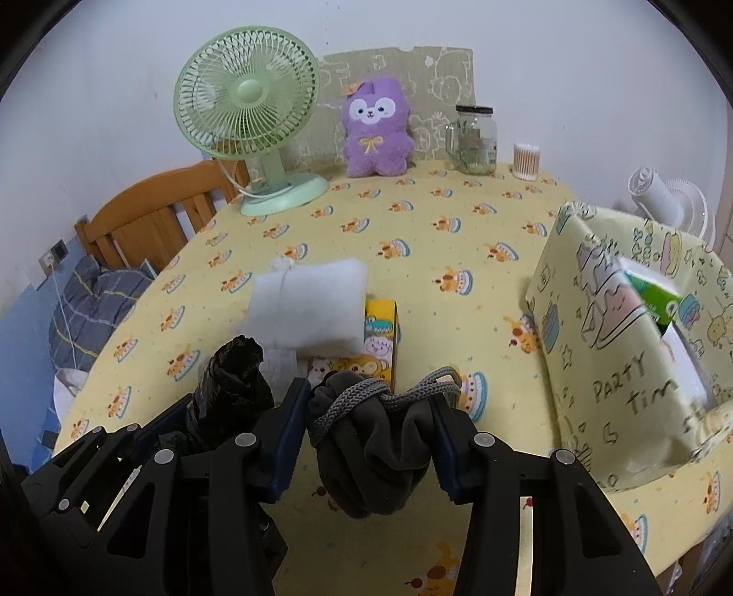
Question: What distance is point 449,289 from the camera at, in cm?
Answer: about 23.8 cm

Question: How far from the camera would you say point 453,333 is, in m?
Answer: about 0.202 m

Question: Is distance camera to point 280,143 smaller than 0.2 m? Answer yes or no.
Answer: no

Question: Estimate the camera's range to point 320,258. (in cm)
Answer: about 30.3 cm

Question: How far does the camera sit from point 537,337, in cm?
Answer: about 18.7 cm

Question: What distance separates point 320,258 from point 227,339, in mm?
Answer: about 133 mm

